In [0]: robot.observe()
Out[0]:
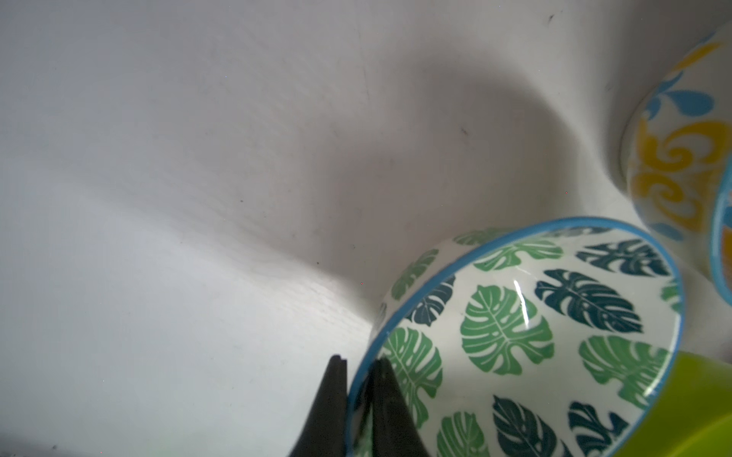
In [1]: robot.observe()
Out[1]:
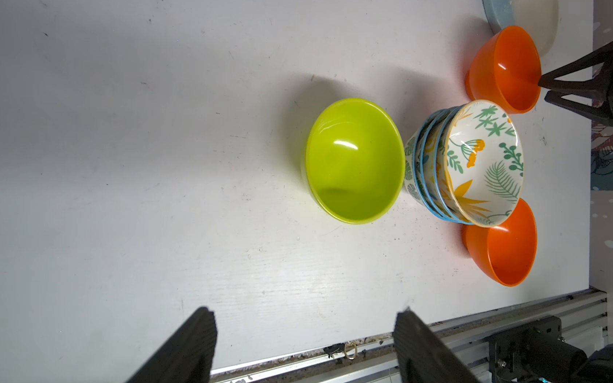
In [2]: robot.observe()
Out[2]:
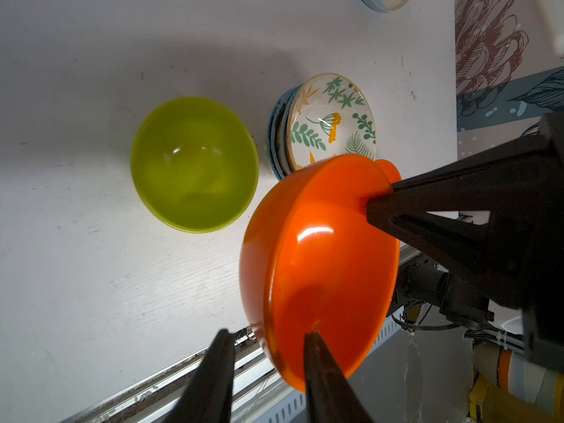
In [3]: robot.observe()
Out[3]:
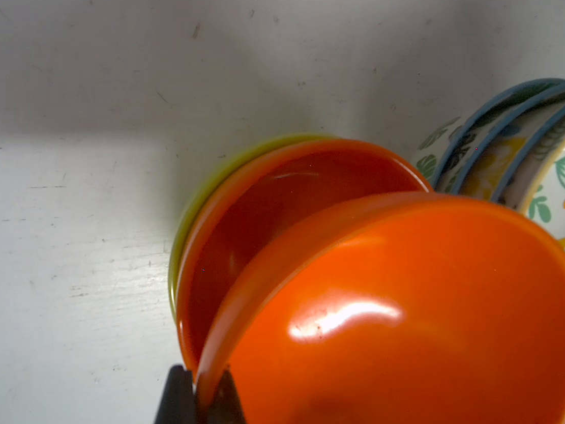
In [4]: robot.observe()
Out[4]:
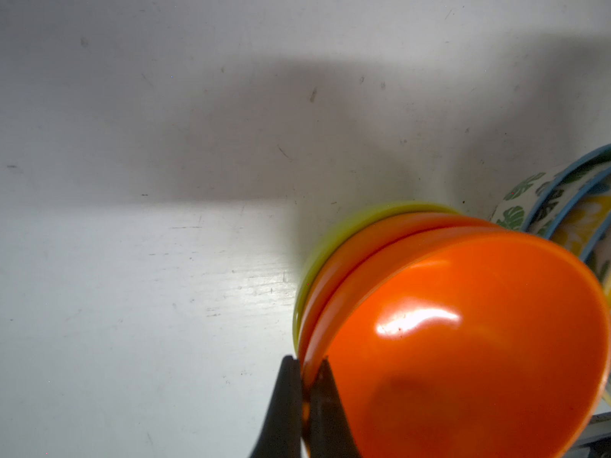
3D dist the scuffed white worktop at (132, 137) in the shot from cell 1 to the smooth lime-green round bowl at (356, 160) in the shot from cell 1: 21.4 centimetres
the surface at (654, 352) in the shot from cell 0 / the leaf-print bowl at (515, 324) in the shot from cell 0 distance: 4.9 centimetres
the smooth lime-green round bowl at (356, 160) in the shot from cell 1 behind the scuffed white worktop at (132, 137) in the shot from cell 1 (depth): 6.6 centimetres
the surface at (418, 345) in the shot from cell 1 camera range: 7.9 centimetres
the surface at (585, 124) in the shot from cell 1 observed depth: 50.9 centimetres
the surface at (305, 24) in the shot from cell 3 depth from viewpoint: 18.2 centimetres
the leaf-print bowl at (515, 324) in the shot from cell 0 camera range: 13.5 centimetres
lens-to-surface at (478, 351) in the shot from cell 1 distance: 38.4 centimetres
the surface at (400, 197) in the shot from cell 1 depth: 32.0 centimetres
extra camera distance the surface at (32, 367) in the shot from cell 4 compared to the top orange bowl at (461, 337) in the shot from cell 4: 3.5 centimetres
